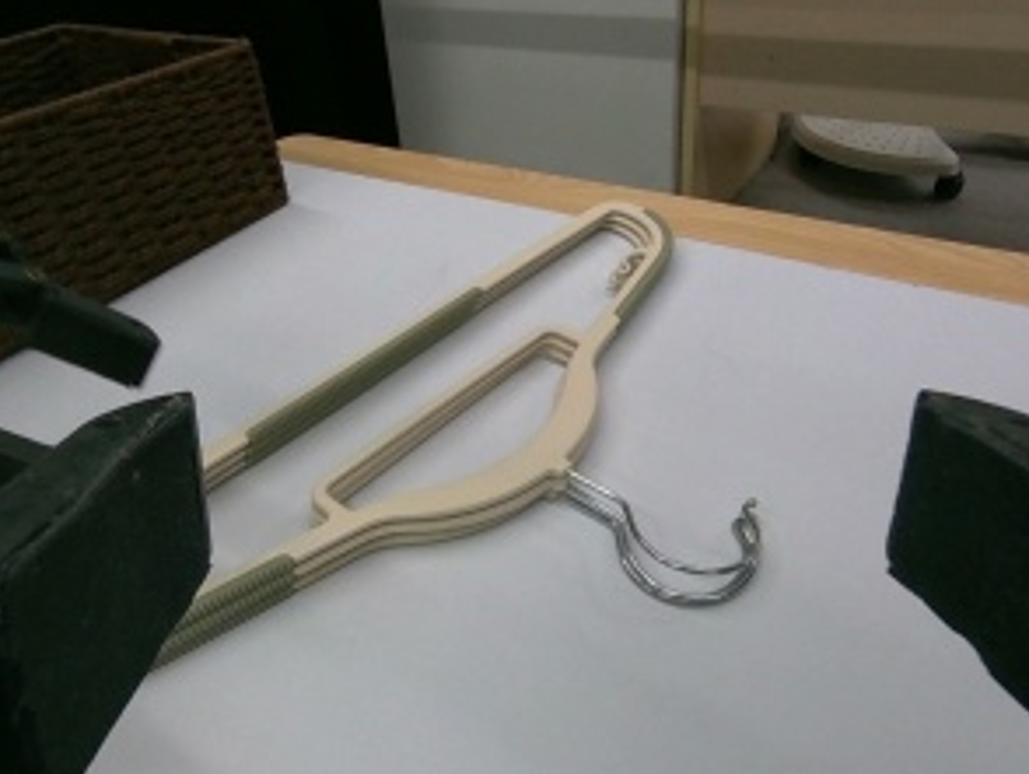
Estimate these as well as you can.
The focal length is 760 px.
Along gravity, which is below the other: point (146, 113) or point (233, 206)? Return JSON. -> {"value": "point (233, 206)"}
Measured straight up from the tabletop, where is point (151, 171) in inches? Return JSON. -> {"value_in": 2.6}
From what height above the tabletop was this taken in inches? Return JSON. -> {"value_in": 9.0}
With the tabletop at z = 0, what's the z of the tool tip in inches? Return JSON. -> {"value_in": 6.1}
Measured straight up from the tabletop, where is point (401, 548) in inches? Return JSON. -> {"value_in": 0.0}
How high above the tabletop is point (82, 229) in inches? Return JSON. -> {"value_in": 2.1}
